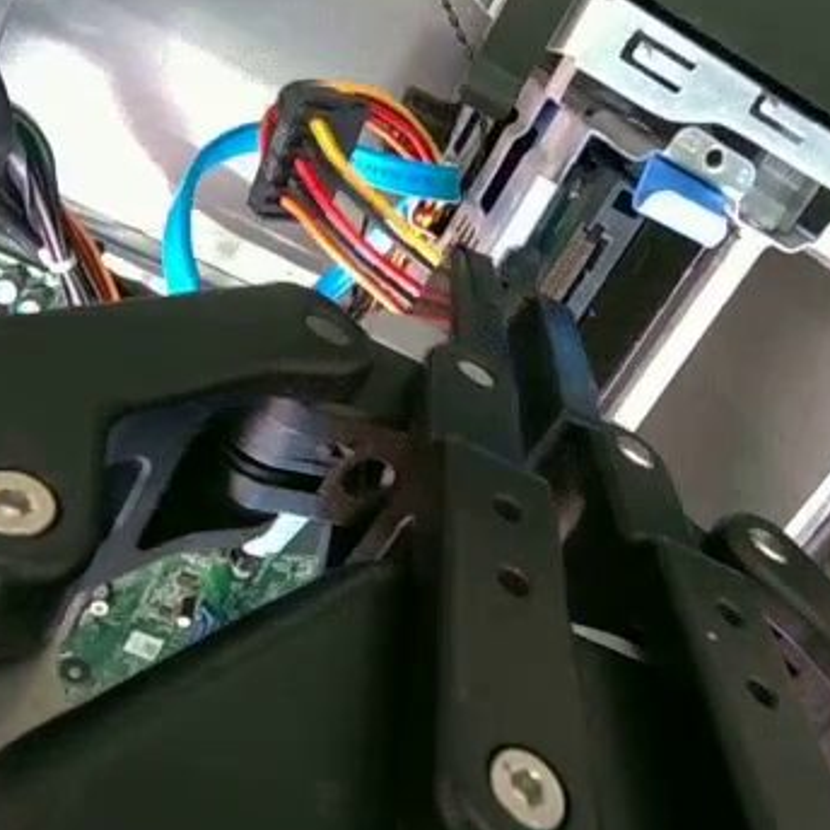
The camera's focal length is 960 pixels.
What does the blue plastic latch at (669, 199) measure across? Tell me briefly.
The estimated width of the blue plastic latch at (669, 199) is 10 mm.
